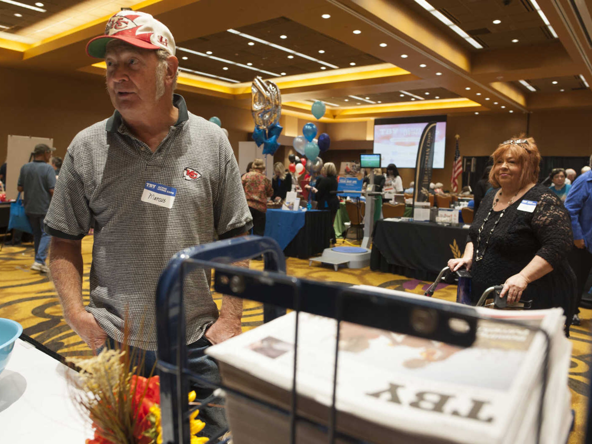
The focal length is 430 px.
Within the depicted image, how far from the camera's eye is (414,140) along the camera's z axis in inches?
630

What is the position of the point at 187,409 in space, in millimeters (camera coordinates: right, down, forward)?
(-108, 187, 432)

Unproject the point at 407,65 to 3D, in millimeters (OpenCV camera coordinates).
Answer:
(2220, -3124, 8665)

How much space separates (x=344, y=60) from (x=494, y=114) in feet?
25.5

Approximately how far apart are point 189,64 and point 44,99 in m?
3.78

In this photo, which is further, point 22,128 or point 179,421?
point 22,128

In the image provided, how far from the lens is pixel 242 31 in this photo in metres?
7.80

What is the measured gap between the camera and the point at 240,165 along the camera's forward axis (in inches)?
454

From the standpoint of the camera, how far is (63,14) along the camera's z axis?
733 cm

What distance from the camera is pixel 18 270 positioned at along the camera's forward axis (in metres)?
5.12

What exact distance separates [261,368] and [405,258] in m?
5.28

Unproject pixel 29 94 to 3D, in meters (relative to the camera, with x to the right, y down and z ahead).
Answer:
(-6.44, -3.08, 10.47)

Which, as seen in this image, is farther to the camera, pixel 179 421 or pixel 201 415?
pixel 201 415

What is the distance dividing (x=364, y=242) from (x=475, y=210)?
1.76m

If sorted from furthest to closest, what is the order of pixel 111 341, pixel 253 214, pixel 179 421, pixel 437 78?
pixel 437 78 → pixel 253 214 → pixel 111 341 → pixel 179 421

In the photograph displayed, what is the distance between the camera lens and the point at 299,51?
909 cm

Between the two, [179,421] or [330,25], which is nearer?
[179,421]

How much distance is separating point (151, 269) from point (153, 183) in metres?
0.20

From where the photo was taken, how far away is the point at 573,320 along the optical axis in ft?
12.0

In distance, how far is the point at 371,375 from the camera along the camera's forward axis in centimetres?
33

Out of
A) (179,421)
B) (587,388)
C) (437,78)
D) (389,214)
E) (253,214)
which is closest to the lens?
(587,388)

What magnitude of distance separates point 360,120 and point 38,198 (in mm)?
14564

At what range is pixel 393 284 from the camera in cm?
510
